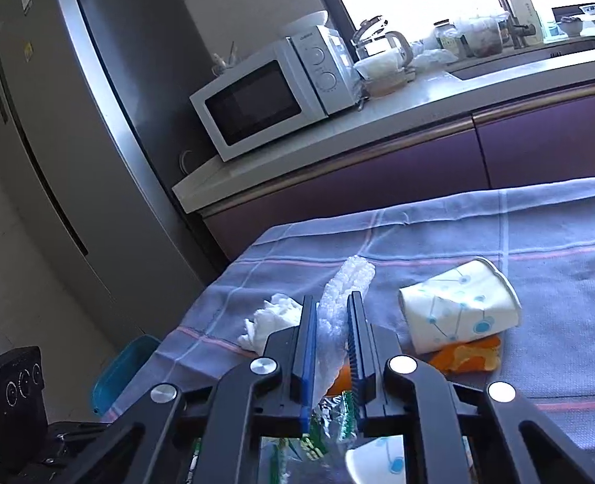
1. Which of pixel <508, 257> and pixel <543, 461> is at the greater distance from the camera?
pixel <508, 257>
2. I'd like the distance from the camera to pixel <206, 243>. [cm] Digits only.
91.7
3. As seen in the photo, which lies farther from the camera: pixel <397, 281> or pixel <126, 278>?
pixel <126, 278>
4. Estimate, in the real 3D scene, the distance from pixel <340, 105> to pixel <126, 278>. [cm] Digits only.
88.8
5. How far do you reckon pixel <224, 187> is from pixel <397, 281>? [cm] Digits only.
58.5
